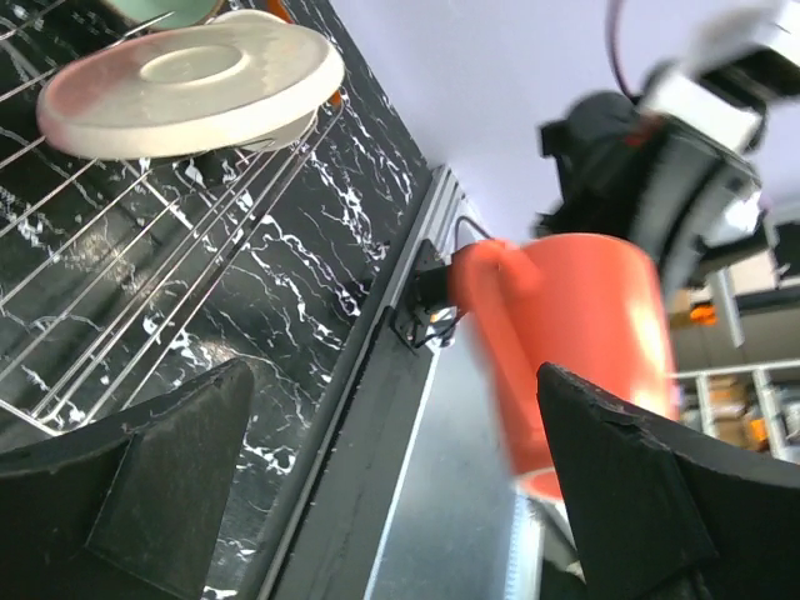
The horizontal offset in the image from the tool tip to the mug located at (575, 338) is 71 mm right.
To center on the pale plate located at (188, 78), the arm must translate left.
